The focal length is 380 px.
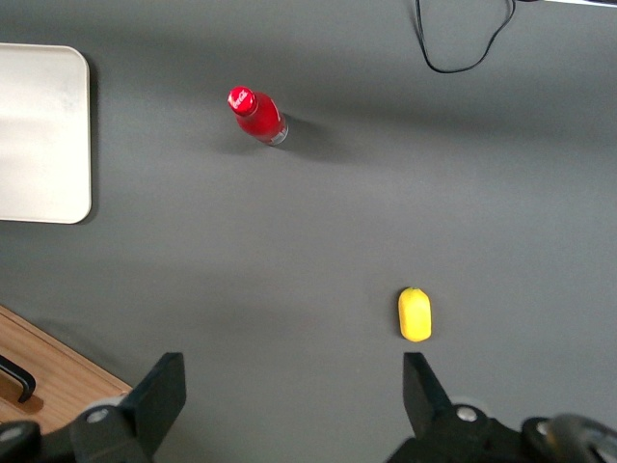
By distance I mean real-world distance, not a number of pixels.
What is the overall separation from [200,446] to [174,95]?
0.564 m

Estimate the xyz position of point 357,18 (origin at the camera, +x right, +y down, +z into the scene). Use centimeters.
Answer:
(6.1, -29.9, 54.7)

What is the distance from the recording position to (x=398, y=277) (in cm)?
59.5

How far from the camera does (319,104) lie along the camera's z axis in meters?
0.566

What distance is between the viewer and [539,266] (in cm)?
59.1

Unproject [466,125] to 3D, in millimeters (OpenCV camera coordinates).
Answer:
(223, -151, 565)

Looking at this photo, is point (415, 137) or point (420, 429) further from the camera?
point (415, 137)

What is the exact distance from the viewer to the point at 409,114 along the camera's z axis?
1.850 feet

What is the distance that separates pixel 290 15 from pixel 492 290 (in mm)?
508

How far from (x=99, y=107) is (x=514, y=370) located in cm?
76.1

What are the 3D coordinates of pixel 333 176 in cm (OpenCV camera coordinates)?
(2.8, -7.9, 57.6)

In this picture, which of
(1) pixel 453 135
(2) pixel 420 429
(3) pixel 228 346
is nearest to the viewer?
(2) pixel 420 429

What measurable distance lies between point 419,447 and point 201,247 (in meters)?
0.545

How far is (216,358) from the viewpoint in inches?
24.45

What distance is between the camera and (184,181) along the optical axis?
0.585 m

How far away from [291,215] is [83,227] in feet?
1.063

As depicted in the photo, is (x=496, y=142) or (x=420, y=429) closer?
(x=420, y=429)

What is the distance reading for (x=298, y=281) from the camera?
60.0 cm

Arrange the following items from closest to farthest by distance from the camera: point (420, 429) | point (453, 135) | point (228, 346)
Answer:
point (420, 429)
point (453, 135)
point (228, 346)

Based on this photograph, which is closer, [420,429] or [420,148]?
[420,429]

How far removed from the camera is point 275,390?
62.6cm

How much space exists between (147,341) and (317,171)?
386 mm

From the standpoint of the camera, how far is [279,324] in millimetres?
610
